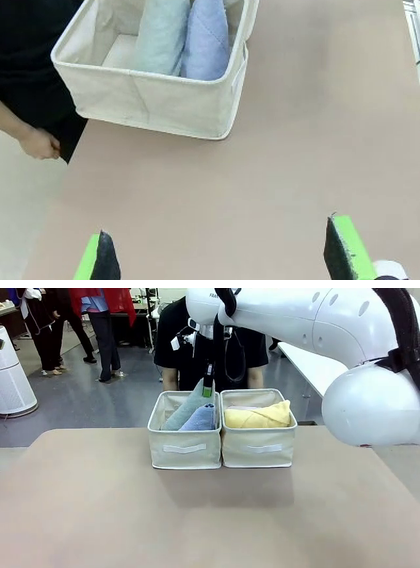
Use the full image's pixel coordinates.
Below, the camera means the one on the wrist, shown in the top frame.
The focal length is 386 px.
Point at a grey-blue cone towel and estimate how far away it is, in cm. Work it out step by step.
Pixel: (208, 25)
Opposite edges: (188, 20), (228, 26)
Size in the image = √((228 - 188)² + (26 - 20)²) = 40 px
Real size ≈ 6.4 cm
Depth = focal length × real size / size in the image = 386 × 6.4 / 40 = 61.8 cm
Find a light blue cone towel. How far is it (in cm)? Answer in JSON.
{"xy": [163, 19], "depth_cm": 58.4}
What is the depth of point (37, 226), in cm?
150.7
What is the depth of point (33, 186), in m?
1.613
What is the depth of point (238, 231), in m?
0.538
